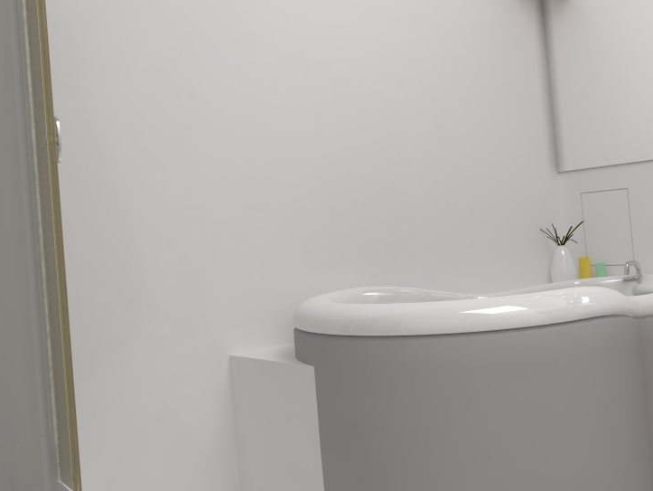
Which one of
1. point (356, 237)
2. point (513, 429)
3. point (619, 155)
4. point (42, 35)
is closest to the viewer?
point (42, 35)

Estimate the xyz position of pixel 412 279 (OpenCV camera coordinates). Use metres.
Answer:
(0.33, 0.13, 3.10)

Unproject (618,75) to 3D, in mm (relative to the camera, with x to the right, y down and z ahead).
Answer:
(1264, -736, 3426)

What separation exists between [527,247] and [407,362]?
1.71 m

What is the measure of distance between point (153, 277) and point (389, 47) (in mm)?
1324

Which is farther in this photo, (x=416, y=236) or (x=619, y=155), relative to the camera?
(x=619, y=155)

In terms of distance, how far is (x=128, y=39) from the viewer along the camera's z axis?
2411 mm

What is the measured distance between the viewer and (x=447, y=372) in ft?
6.50

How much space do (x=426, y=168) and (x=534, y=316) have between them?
1.29m

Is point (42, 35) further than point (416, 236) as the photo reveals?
No

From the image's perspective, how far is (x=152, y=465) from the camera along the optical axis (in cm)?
241

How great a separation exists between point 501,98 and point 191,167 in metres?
1.58

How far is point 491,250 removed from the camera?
340 cm

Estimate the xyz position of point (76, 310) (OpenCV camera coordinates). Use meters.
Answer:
(-0.71, 0.18, 2.29)

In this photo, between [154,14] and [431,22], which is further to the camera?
[431,22]

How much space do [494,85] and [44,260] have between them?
218cm

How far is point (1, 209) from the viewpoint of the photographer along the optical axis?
211 centimetres

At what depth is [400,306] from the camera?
6.76 feet

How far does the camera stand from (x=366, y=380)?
6.80 feet

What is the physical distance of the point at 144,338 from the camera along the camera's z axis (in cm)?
241

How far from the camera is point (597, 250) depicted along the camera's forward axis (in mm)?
3592

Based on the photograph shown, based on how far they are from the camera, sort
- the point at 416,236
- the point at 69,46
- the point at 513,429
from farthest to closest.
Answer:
the point at 416,236 → the point at 69,46 → the point at 513,429

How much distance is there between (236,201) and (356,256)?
1.78 feet
